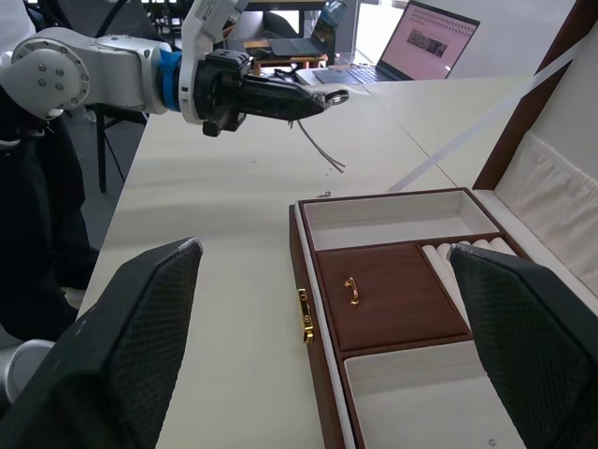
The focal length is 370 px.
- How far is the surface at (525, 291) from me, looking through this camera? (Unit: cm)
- ~7.1 cm.
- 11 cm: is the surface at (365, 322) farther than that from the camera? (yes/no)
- Yes.
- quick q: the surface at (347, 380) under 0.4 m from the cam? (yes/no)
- Yes.
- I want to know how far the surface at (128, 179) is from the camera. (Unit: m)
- ~0.439 m.
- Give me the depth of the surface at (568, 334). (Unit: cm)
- ~6.1 cm.
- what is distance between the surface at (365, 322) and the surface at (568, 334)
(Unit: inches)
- ~6.2 in.
